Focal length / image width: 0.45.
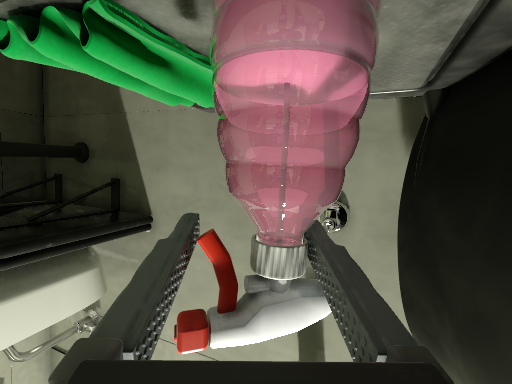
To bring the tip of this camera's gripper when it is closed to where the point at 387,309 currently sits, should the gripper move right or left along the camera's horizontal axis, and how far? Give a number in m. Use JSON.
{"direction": "right", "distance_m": 0.050}

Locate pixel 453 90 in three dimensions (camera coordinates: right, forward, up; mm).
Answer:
(230, 283, 118)

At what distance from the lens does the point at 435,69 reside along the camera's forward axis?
24.2 centimetres

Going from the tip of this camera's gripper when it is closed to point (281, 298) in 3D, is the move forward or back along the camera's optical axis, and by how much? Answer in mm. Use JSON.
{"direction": "back", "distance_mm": 31}

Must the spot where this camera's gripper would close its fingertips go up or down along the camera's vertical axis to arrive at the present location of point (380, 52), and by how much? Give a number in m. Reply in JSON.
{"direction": "up", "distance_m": 0.146}

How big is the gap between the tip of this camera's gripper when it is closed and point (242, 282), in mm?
424

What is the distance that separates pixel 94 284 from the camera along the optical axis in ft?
1.738

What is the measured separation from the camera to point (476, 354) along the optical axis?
0.229 meters

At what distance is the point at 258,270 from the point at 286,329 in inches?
1.54

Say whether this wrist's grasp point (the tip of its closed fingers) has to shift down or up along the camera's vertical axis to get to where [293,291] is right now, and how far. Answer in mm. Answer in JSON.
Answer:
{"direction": "down", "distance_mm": 33}

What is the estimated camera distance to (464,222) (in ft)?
0.780

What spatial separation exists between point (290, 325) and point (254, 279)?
3.4 cm

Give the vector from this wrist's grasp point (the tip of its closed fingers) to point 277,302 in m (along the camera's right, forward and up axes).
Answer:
(0.015, -0.032, -0.038)

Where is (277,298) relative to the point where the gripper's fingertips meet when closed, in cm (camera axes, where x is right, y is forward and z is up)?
(1.5, -3.2, -3.6)

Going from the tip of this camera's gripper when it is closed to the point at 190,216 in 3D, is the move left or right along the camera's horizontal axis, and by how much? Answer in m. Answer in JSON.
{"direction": "left", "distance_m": 0.038}

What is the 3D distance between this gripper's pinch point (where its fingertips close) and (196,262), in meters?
0.473

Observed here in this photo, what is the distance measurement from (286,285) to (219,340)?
0.045 metres

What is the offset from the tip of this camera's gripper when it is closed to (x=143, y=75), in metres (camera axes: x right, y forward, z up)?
(-0.093, 0.042, 0.124)

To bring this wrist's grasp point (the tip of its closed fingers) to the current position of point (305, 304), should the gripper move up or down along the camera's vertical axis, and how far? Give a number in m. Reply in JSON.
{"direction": "down", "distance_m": 0.042}

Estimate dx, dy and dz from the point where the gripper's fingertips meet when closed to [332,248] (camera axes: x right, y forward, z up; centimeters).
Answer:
(4.3, -4.1, -0.6)
